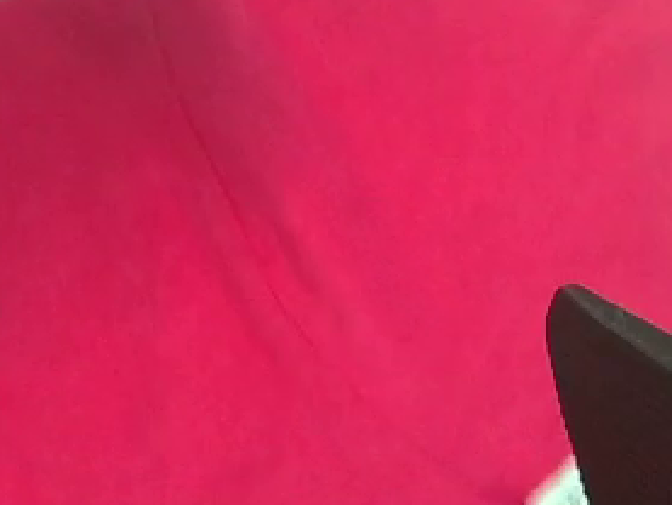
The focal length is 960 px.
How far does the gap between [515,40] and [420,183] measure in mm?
45

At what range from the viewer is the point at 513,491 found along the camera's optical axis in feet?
1.022

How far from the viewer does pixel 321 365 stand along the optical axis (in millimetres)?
251

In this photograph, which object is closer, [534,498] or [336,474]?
[336,474]

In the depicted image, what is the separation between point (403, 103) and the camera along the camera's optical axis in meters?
0.236

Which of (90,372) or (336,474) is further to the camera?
(336,474)

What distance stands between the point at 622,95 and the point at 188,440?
0.506ft

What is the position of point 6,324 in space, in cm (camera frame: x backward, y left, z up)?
(-20.1, 7.1, -1.5)

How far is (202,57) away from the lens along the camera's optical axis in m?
0.203

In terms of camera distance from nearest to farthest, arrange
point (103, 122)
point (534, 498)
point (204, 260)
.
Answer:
point (103, 122), point (204, 260), point (534, 498)

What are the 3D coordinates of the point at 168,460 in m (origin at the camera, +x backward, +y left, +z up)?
(-0.235, 0.041, -0.051)

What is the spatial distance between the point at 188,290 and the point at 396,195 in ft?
0.196

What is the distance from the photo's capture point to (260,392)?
243 mm

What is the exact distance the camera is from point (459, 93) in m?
0.245

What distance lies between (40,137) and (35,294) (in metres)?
0.035

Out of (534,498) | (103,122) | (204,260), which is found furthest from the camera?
(534,498)

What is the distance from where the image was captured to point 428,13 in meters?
0.231

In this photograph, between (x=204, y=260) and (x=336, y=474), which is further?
(x=336, y=474)

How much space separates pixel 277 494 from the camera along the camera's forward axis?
0.259m

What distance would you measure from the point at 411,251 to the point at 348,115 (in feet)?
0.146

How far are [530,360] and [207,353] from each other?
109mm

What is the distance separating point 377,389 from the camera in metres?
0.264

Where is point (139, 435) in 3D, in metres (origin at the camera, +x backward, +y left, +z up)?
(-0.229, 0.047, -0.044)
